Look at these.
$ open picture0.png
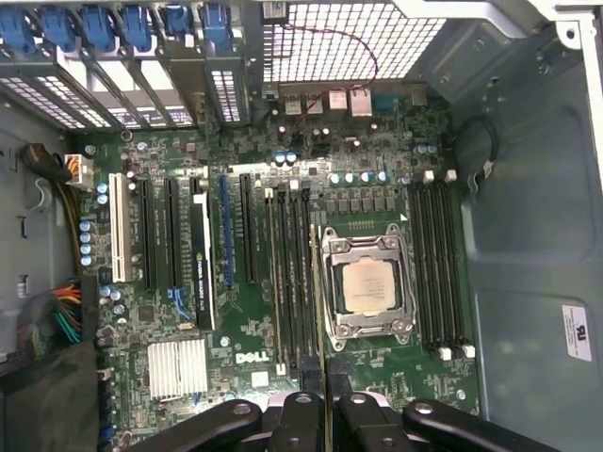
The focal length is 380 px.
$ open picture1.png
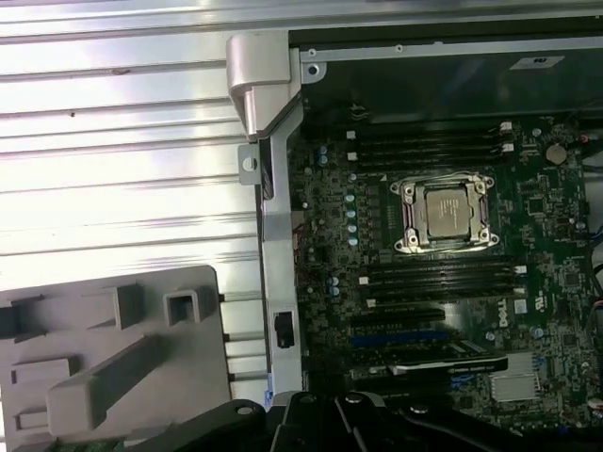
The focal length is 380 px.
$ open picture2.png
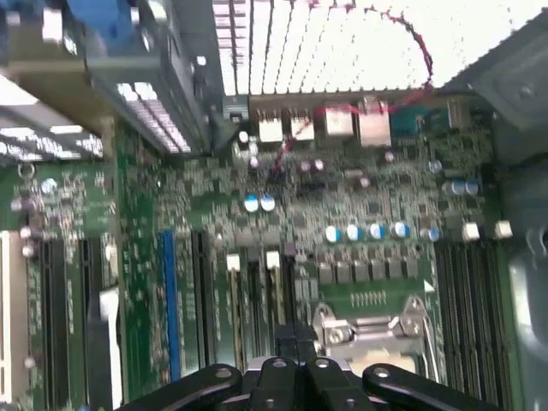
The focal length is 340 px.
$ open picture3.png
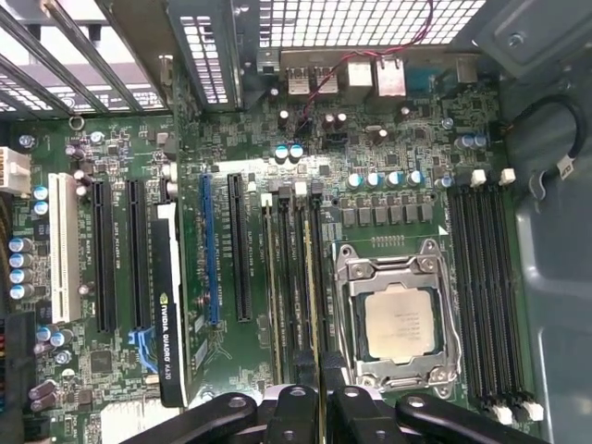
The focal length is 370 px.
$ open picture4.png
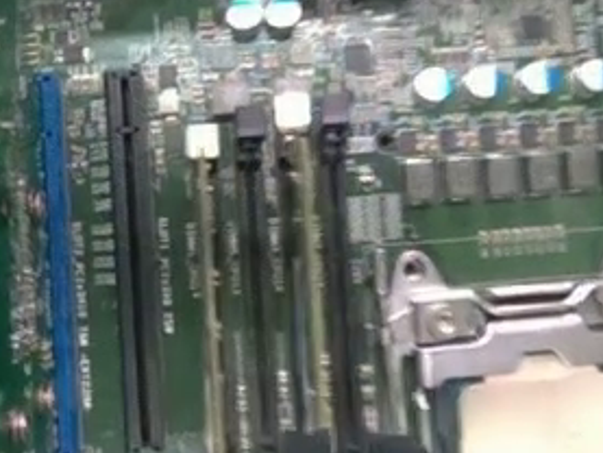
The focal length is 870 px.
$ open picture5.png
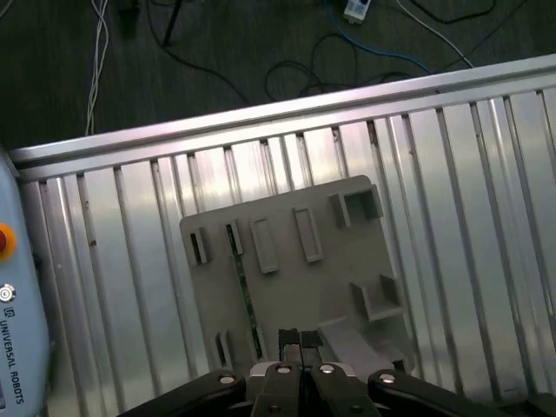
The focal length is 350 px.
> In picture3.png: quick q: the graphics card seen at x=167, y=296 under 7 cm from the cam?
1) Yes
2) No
2)
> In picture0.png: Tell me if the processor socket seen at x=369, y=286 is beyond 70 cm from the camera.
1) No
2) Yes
1)
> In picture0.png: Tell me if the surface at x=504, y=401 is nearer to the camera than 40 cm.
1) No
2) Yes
2)
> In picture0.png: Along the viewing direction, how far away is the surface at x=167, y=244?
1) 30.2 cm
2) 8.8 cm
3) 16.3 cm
1)
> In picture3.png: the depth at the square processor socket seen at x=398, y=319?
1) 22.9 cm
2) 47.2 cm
1)
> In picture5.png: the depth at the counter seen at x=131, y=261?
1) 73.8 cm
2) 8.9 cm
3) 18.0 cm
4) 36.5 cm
4)
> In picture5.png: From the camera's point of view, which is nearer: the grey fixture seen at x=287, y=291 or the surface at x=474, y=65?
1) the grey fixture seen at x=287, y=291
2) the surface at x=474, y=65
1)
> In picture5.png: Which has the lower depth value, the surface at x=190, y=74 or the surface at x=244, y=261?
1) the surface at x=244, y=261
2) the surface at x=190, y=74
1)
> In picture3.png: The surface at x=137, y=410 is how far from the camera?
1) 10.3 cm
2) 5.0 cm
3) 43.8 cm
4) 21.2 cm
4)
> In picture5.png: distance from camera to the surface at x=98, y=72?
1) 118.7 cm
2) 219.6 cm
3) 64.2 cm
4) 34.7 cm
1)
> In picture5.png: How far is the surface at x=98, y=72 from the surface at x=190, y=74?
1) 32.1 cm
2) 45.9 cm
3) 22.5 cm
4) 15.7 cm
1)
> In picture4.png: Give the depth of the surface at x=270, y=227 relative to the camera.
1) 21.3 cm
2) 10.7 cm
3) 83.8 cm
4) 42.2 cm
1)
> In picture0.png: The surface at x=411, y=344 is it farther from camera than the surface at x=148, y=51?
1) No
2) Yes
2)
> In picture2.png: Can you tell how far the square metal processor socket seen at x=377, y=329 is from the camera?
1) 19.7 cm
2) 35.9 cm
1)
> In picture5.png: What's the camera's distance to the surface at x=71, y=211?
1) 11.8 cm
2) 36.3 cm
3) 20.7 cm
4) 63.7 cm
2)
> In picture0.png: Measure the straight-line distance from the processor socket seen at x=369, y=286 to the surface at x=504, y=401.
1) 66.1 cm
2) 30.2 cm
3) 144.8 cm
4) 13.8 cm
4)
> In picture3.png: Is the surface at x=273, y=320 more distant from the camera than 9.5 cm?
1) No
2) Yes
2)
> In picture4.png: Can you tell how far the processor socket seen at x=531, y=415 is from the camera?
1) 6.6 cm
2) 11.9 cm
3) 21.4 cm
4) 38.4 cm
3)
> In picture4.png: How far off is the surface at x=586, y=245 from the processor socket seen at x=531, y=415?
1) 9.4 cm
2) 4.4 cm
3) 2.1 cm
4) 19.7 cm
2)
